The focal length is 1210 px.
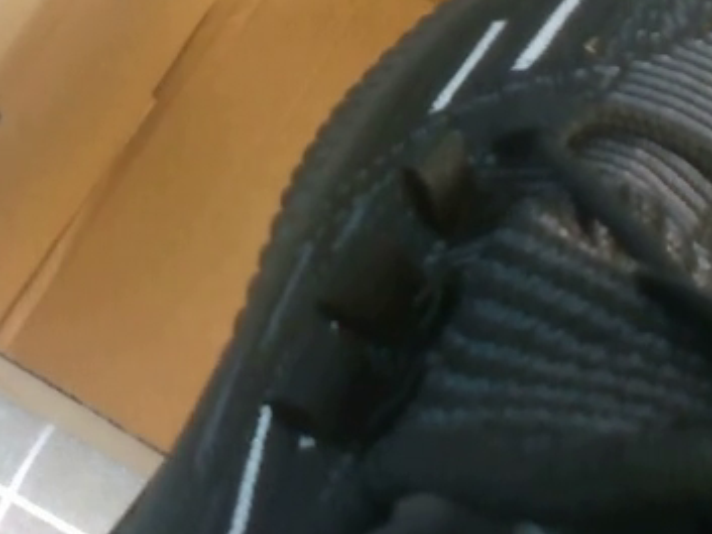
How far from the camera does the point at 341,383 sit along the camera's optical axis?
0.394ft

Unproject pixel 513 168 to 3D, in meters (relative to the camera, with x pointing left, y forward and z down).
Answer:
(-0.017, 0.130, -0.010)

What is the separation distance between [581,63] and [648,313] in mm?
42

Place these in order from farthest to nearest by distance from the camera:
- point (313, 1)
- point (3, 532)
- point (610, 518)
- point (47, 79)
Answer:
point (313, 1)
point (3, 532)
point (47, 79)
point (610, 518)

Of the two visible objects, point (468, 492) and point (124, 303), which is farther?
point (124, 303)

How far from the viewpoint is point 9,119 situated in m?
0.35

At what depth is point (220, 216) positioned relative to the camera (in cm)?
43.0

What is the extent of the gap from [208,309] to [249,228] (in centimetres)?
3.3

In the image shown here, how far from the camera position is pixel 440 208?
12.9cm

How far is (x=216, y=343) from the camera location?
0.41 metres

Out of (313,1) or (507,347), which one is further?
(313,1)

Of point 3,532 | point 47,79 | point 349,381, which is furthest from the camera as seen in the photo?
point 3,532

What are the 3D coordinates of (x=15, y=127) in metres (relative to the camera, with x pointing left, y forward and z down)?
(0.102, 0.356, -0.042)

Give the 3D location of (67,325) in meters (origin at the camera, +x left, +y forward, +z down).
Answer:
(0.101, 0.418, 0.021)

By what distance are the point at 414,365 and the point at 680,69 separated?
0.05 metres

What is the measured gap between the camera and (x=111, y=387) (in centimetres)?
41.1

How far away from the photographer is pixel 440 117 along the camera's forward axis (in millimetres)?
140

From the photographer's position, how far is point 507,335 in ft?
0.37

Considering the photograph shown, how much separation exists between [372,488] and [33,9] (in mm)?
254

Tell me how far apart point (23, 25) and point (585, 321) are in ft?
0.85

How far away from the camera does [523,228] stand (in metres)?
0.12

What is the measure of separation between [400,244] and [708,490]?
0.148 feet

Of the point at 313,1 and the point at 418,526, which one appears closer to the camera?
the point at 418,526
